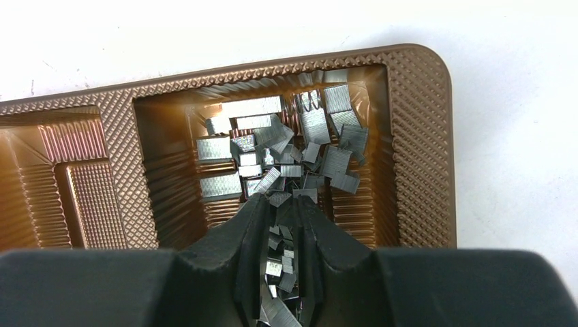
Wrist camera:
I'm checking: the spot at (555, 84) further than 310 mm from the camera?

Nope

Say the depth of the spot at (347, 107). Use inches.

5.6 in

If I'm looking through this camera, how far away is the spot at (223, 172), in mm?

158 mm

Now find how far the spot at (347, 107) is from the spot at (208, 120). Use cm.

7.1 cm

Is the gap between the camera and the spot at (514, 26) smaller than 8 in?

Yep

